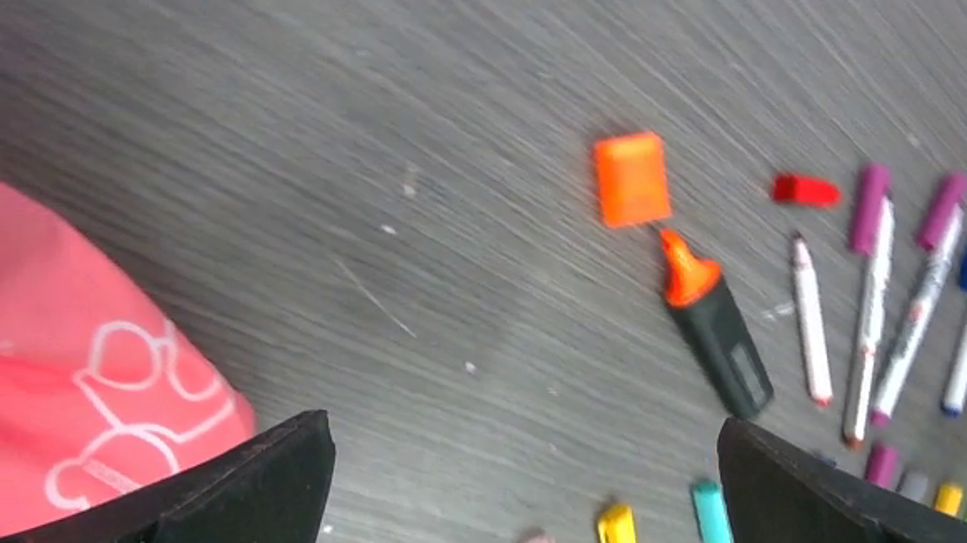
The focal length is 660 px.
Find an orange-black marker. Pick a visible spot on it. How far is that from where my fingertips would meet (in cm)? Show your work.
Where the fingertips would meet: pixel (524, 428), depth ≈ 14.9 cm
Orange-black marker: pixel (697, 297), depth ≈ 26.0 cm
Ahead = object depth − fingertip depth = 26.0 − 14.9 = 11.1 cm
Right of the fingertips ≈ 6.7 cm
Down from the fingertips ≈ -4.0 cm
Total distance = √(ahead² + right² + down²) = √(11.1² + 6.7² + (-4.0)²) = 13.6 cm
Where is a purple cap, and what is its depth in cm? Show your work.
Location: (954, 185)
Edge pixels: (923, 247), (960, 174)
Apparent size = √((960 − 923)² + (247 − 174)²) = 82 px
Real size ≈ 4.4 cm
Distance = focal length × real size ÷ apparent size = 660 × 4.4 ÷ 82 = 35.4 cm
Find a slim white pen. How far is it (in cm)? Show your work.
Location: (809, 310)
Edge pixels: (799, 235), (822, 405)
Apparent size = √((822 − 799)² + (405 − 235)²) = 172 px
Real size ≈ 8.5 cm
Distance = focal length × real size ÷ apparent size = 660 × 8.5 ÷ 172 = 32.6 cm
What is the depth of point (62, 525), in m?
0.083
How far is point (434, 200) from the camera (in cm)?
21.9
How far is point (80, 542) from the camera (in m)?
0.074
